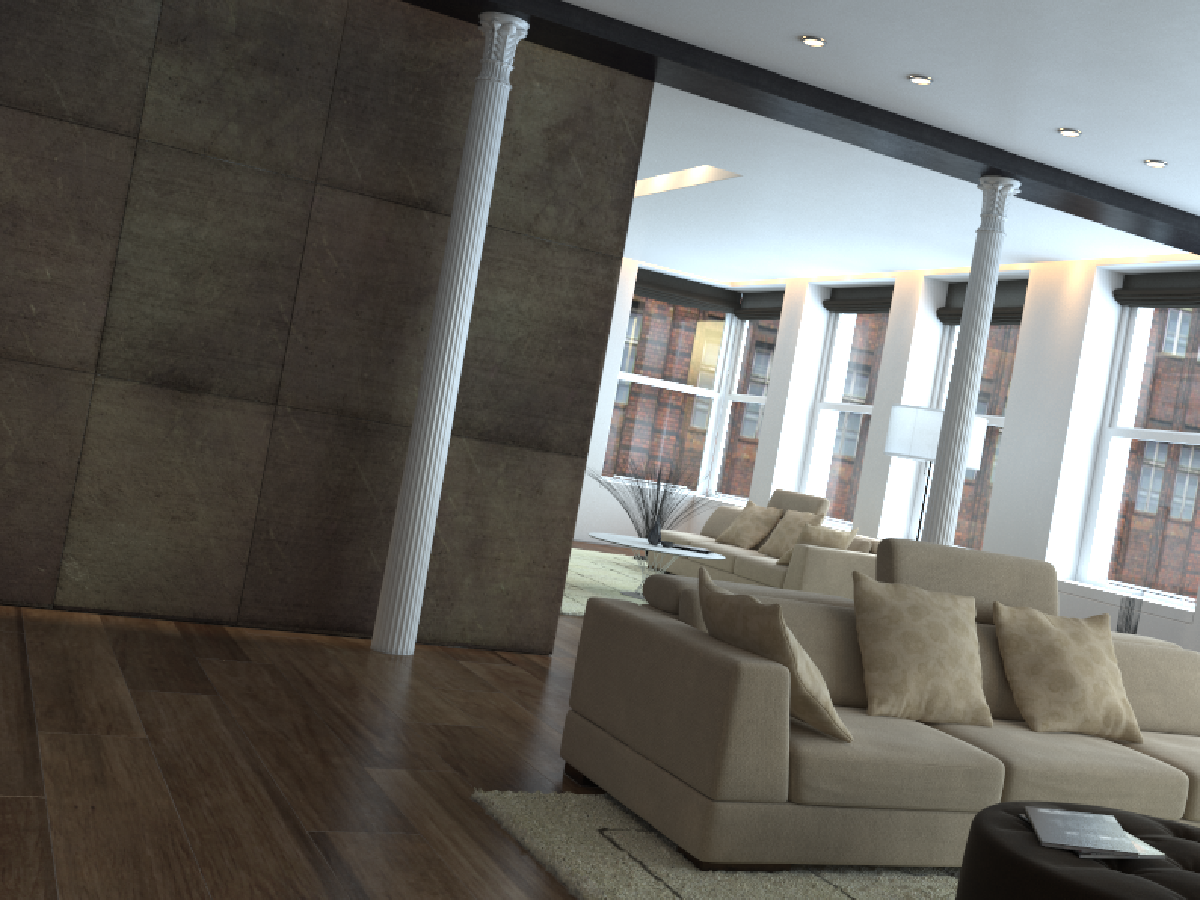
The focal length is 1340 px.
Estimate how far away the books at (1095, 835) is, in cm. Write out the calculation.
Edges: (1038, 839), (1163, 852)
Physical size ≈ 30.2 cm
Size in pixels = sqrt((1163 - 1038)^2 + (852 - 839)^2) = 126 px
Distance = focal length * physical size / size in pixels = 1340 * 30.2 / 126 = 321.2 cm
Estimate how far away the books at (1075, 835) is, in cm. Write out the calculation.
Edges: (1025, 807), (1139, 856)
Physical size ≈ 30.0 cm
Size in pixels = sqrt((1139 - 1025)^2 + (856 - 807)^2) = 124 px
Distance = focal length * physical size / size in pixels = 1340 * 30.0 / 124 = 324.2 cm
